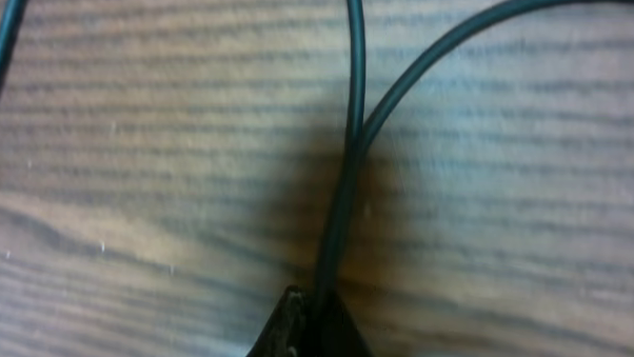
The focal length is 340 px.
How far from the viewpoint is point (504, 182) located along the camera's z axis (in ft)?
0.301

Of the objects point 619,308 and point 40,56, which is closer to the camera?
point 619,308

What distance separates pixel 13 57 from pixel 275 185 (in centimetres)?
9.7

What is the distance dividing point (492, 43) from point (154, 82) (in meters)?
0.099

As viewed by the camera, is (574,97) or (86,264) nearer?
(574,97)

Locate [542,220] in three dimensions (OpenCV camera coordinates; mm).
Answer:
(61, 11, 91)

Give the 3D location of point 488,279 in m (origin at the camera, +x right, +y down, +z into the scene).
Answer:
(0.047, 0.028, 0.093)

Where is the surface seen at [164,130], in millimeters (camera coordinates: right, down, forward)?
(-47, -15, 105)

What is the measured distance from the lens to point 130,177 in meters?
0.107

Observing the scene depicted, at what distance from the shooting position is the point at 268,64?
0.100 meters

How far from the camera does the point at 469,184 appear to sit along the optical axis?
9.3 cm

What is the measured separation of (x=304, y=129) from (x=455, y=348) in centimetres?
7.5

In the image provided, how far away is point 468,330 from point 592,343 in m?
0.032

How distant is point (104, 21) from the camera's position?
4.21 inches

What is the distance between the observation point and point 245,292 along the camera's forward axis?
0.336 feet

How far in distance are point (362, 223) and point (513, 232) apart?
0.041 metres

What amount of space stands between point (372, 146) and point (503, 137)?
35mm

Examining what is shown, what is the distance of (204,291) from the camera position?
10.4 centimetres

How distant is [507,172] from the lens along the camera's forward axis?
92mm

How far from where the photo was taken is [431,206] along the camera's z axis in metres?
0.094
